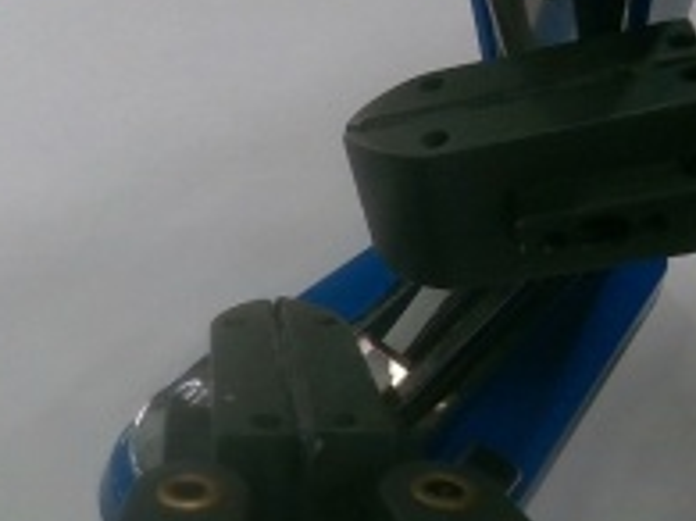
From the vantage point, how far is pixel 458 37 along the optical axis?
0.274 m

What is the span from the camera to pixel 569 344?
160mm

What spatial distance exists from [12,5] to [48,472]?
0.571 ft

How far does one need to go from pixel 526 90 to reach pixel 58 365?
9.8cm

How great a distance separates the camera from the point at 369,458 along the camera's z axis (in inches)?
2.48

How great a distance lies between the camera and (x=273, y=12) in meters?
0.265

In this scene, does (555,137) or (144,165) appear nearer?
(555,137)

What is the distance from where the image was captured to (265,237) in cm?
18.4

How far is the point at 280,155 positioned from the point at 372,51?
0.066m

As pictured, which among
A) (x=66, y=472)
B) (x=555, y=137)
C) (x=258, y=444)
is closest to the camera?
(x=258, y=444)

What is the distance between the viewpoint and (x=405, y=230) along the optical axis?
9.8 centimetres

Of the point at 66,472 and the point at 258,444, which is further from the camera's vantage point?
the point at 66,472

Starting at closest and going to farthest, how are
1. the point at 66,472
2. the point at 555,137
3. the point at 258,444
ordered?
the point at 258,444 < the point at 555,137 < the point at 66,472

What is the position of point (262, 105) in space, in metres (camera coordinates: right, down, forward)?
(-0.025, -0.044, 0.223)

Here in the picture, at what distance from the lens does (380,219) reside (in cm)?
10.0

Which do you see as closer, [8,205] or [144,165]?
[8,205]

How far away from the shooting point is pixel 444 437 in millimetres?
122

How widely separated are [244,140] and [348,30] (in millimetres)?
74

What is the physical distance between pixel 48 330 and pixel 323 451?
0.346 feet

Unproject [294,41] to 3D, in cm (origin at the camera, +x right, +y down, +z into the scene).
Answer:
(-1.8, -6.9, 25.3)

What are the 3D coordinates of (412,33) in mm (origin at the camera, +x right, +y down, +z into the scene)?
(19, -74, 270)

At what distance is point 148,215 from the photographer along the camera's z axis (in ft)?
0.592

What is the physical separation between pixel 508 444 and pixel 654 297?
0.226 ft
